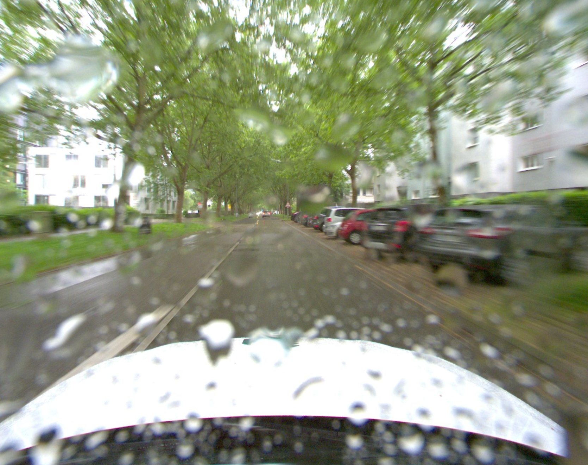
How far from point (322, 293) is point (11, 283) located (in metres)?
7.31

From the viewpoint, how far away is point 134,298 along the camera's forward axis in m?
6.26

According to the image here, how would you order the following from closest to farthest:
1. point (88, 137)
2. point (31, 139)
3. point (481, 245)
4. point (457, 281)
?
1. point (481, 245)
2. point (457, 281)
3. point (88, 137)
4. point (31, 139)

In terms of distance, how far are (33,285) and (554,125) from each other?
1110 inches

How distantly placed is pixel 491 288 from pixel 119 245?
562 inches

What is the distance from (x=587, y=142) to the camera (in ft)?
67.0

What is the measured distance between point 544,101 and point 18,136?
2426cm

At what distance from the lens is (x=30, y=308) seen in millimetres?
5752

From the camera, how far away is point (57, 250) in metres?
12.3

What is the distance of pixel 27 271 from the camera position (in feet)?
28.4

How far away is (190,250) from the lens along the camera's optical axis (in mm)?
13919

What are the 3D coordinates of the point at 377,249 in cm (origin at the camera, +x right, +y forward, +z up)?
(238, 1023, -46)

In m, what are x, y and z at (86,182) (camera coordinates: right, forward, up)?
(-34.54, 53.47, 8.10)

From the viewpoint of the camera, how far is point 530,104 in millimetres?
4309

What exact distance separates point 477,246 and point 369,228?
149 inches

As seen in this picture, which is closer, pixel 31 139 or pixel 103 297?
pixel 103 297

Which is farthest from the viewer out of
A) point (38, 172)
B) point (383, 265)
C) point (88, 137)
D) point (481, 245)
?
point (38, 172)

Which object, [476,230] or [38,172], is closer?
[476,230]

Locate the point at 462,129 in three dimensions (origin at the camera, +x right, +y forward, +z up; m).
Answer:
(14.12, 29.61, 8.66)

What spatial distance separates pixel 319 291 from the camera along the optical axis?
660 centimetres

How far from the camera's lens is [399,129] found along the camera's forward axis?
66.8 feet

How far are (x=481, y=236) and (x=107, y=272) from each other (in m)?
8.95

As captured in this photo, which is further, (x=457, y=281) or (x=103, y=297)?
(x=457, y=281)
